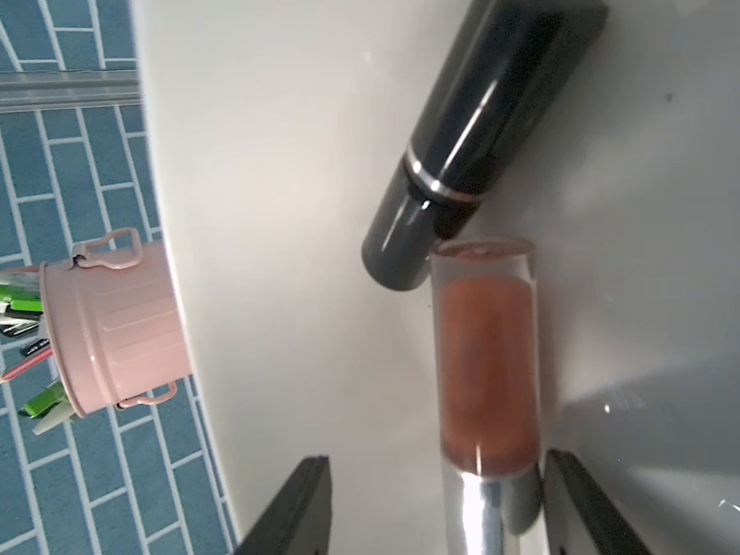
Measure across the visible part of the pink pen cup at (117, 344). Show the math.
Real size ~ 10.1 cm
Opposite edges: (94, 240), (131, 405)
Size in pixels = sqrt((131 - 94)**2 + (405 - 240)**2) = 169 px
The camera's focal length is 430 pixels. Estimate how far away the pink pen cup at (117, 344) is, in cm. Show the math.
Depth = focal length * real size / size in pixels = 430 * 10.1 / 169 = 25.7 cm
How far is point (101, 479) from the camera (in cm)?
50.7
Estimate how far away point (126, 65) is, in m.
0.576
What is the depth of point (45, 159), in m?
0.541
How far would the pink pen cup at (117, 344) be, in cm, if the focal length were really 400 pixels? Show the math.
Depth = focal length * real size / size in pixels = 400 * 10.1 / 169 = 23.9 cm
